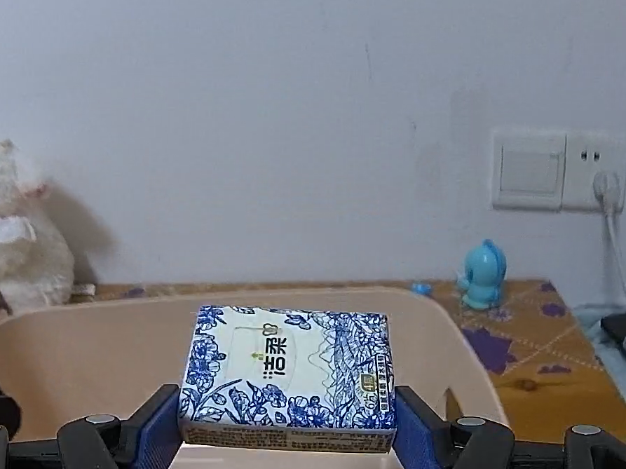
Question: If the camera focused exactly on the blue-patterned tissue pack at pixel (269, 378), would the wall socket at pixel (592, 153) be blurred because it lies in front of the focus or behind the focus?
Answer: behind the focus

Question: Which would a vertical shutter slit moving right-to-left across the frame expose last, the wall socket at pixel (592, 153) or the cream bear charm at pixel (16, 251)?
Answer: the cream bear charm

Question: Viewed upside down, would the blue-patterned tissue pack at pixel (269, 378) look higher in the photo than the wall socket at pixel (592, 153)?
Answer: yes

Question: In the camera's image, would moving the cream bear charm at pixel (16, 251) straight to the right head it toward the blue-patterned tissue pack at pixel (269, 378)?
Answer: yes

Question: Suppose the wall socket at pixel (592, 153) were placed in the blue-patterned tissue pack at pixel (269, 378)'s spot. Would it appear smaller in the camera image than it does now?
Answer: no

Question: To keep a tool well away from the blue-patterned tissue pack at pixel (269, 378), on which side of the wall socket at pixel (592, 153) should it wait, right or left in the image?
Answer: right

